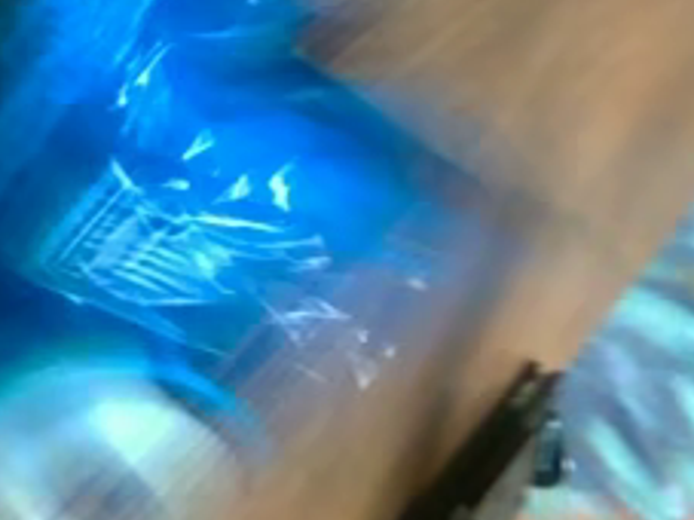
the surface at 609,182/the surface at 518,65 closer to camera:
surface at 518,65
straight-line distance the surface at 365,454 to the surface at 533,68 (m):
0.174
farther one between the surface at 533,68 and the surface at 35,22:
surface at 533,68
